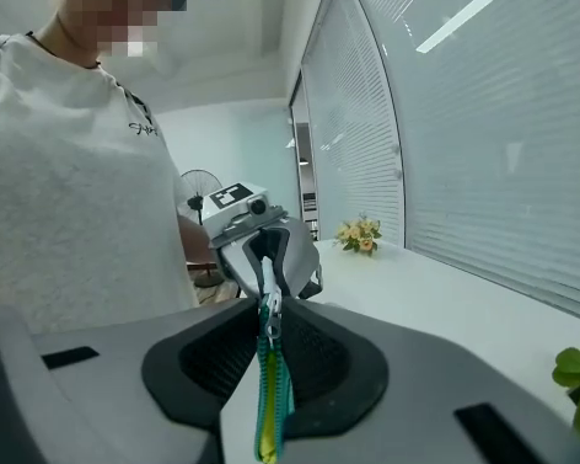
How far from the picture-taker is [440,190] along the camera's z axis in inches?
19.07

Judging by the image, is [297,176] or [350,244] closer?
[350,244]

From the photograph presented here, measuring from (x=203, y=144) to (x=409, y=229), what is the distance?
2521 millimetres

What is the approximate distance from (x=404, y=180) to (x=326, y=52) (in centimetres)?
105.7

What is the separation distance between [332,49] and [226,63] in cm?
209.1

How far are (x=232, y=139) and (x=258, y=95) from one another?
0.748m

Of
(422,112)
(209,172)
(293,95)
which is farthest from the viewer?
(209,172)

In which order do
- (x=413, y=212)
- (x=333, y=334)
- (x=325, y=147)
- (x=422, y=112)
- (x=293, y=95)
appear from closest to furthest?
(x=333, y=334)
(x=422, y=112)
(x=413, y=212)
(x=325, y=147)
(x=293, y=95)

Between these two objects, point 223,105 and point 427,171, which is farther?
point 223,105

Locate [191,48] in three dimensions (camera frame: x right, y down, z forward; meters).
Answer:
(-1.371, -2.593, 1.663)

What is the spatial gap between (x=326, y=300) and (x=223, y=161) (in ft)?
7.744

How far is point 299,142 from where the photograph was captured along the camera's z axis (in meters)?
2.386

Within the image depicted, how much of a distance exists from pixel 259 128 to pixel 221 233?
2.505 m

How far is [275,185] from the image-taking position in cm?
243.8

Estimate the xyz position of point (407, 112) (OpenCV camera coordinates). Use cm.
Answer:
(42.1, -39.7, 51.7)

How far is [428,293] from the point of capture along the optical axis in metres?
0.373

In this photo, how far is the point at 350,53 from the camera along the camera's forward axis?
683 millimetres

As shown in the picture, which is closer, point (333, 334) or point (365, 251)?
point (333, 334)

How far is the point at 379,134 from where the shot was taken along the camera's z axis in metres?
0.697

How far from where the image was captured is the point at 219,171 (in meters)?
2.288

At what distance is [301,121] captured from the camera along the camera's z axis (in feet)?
7.632

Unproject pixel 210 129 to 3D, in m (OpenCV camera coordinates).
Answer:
(-1.072, -1.382, 2.151)

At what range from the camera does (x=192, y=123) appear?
2.091 metres
